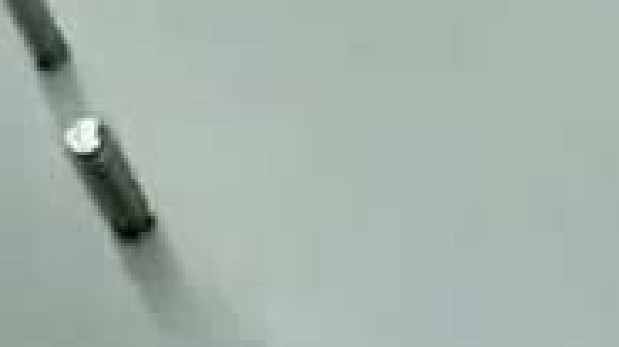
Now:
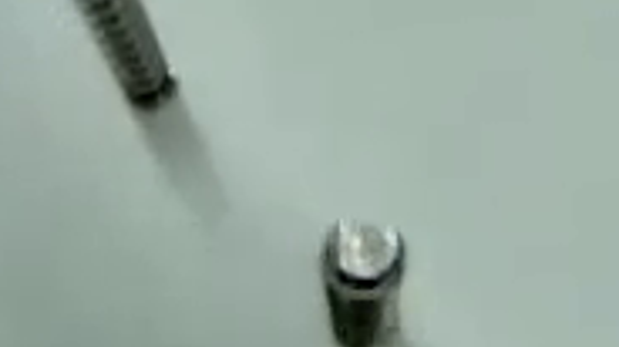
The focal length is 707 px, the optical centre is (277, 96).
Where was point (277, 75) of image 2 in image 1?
[241, 215]
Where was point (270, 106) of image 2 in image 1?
[234, 242]
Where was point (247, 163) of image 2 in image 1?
[211, 291]
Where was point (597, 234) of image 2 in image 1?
out of view
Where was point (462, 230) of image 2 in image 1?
out of view
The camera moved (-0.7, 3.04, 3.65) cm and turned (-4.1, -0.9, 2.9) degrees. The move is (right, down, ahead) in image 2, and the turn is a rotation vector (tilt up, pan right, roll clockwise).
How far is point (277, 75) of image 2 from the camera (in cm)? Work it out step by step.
Match in image 1: (241, 215)
Lens distortion: small
Corrected for the turn = (241, 215) rotated by (4.1, 0.9, -2.9) degrees = (257, 165)
Disparity in y = 165 - 75 = 90 px
Pixels from centre = 165 - 96 = 69 px
Depth = (focal length × move down - pixels from centre × move ahead) / disparity = (707 × 3.04 - 69 × 3.65) / 90 = (2149.28 - 251.85) / 90 = 1897.43 / 90 = 21.1 cm
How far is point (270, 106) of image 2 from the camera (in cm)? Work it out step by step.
Match in image 1: (234, 242)
Lens distortion: small
Corrected for the turn = (234, 242) rotated by (4.1, 0.9, -2.9) degrees = (252, 192)
Disparity in y = 192 - 106 = 86 px
Pixels from centre = 192 - 96 = 96 px
Depth = (focal length × move down - pixels from centre × move ahead) / disparity = (707 × 3.04 - 96 × 3.65) / 86 = (2149.28 - 350.4) / 86 = 1798.88 / 86 = 20.9 cm
